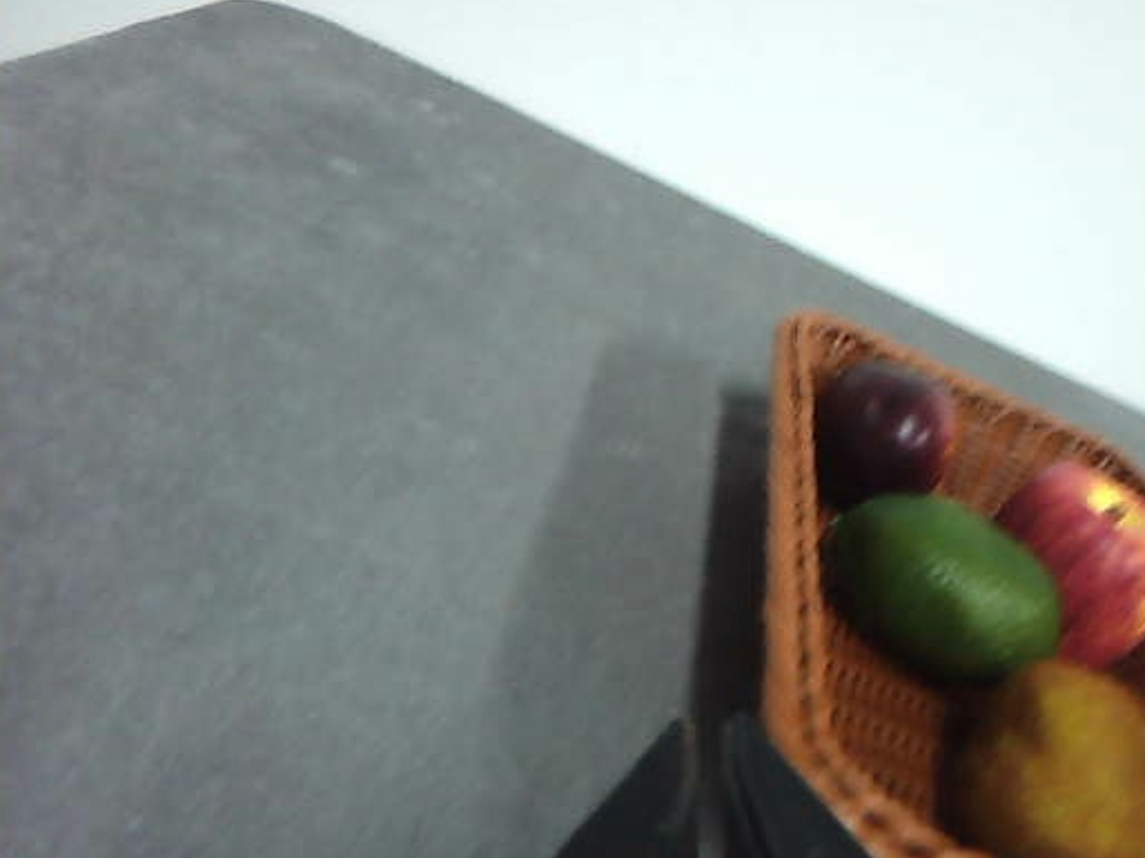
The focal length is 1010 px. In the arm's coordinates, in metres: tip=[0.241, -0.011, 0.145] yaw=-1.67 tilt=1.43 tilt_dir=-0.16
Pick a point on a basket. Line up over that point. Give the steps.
Basket: at (874, 738)
Spot straight below the gripper: below the picture
Error right in the picture ≈ 0.100 m
Error up in the picture ≈ 0.151 m
Picture right, in the arm's axes = (cos(yaw), sin(yaw)) = (cos(-1.67), sin(-1.67)) = (-0.099, -0.995)
Picture up, in the arm's axes = (-sin(yaw), cos(yaw)) = (0.995, -0.099)
Move = error right × picture right + error up × picture up = 0.100 × (-0.099, -0.995) + 0.151 × (0.995, -0.099) = (0.140, -0.114) m
Target = tip + move = (0.241, -0.011) + (0.140, -0.114) = (0.381, -0.125) m
Length of the move = √(0.140² + (-0.114)²) = 0.181 m
Lined up already (within 0.02 m)? 0.181 ≥ 0.02, so no
